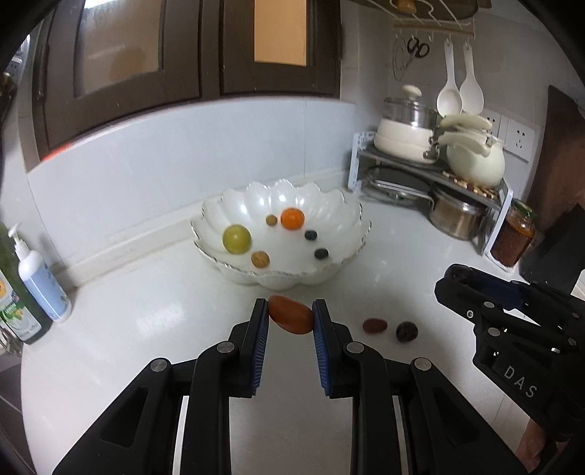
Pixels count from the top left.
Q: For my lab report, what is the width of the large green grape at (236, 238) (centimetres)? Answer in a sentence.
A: The large green grape at (236, 238) has a width of 4.6 centimetres.
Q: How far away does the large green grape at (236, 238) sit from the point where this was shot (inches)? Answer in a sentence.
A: The large green grape at (236, 238) appears at a camera distance of 13.6 inches.
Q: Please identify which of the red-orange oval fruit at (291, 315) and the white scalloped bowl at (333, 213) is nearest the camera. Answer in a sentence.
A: Between the red-orange oval fruit at (291, 315) and the white scalloped bowl at (333, 213), the one more in the foreground is the red-orange oval fruit.
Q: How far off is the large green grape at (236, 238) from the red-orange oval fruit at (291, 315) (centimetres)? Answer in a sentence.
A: Taking depth into account, the red-orange oval fruit at (291, 315) and the large green grape at (236, 238) are 25.3 centimetres apart.
